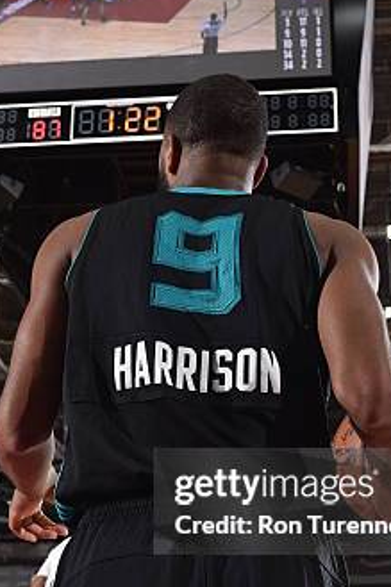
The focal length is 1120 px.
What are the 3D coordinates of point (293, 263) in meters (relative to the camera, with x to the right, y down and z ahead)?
(0.14, -0.04, 1.57)

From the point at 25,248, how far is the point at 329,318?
10.3 ft

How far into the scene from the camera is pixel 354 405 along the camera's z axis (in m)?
1.49

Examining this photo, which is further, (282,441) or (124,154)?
(124,154)

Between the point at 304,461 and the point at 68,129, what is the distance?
2.60 meters

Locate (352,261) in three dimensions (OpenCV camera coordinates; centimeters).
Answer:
(22, -5, 158)

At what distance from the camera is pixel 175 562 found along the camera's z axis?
139cm

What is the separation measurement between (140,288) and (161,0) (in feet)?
8.96

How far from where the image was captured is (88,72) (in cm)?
398

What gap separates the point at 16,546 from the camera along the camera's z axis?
28005mm

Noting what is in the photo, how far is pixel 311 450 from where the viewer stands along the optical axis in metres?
1.52

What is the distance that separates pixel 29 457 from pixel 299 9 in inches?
105

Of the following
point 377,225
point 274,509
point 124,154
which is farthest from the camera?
point 377,225

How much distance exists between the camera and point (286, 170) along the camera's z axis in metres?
3.90

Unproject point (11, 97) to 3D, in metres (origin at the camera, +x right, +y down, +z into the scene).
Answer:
(-0.65, -0.69, 3.98)

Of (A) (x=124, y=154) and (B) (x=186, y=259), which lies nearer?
(B) (x=186, y=259)

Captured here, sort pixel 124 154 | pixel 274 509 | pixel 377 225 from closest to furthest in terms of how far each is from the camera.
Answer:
pixel 274 509, pixel 124 154, pixel 377 225

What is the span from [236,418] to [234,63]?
2.63 metres

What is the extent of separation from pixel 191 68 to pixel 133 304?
2.54 meters

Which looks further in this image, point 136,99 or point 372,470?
point 136,99

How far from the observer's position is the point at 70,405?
5.08 feet

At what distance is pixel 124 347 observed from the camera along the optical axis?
5.05 feet

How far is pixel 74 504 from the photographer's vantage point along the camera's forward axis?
153 centimetres
